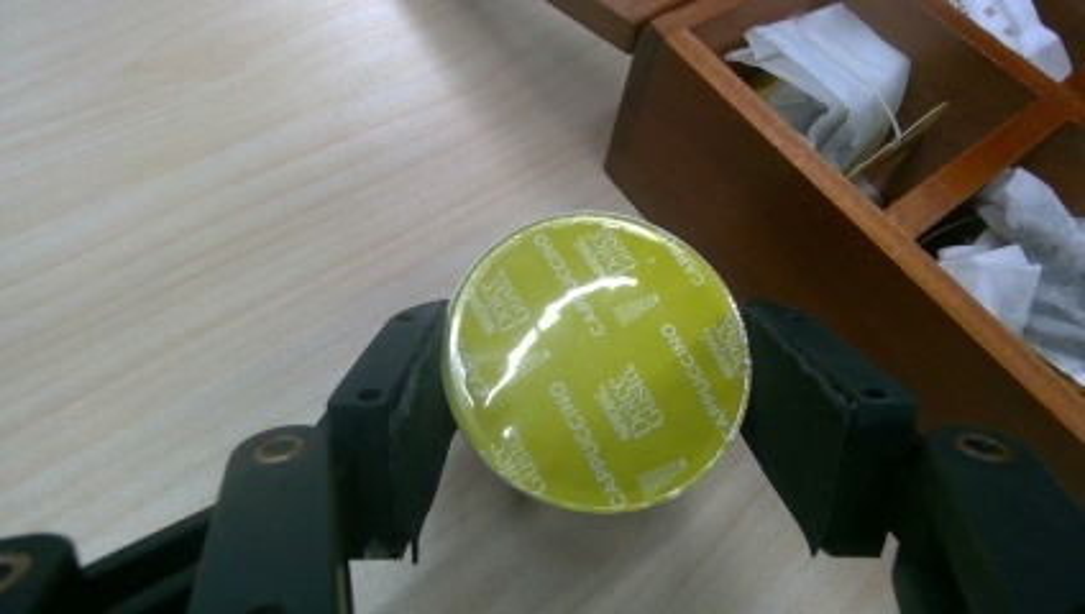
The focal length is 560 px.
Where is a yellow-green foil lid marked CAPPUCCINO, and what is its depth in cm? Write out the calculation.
Pixel: (597, 351)
Endpoints: (488, 253), (703, 469)
Size in the image = sqrt((703 - 488)^2 + (469 - 253)^2) = 305 px
Real size: about 4.7 cm
Depth = focal length * real size / size in the image = 560 * 4.7 / 305 = 8.6 cm
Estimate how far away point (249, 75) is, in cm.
16.8
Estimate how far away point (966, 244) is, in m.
0.123
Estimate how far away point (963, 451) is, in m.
0.062
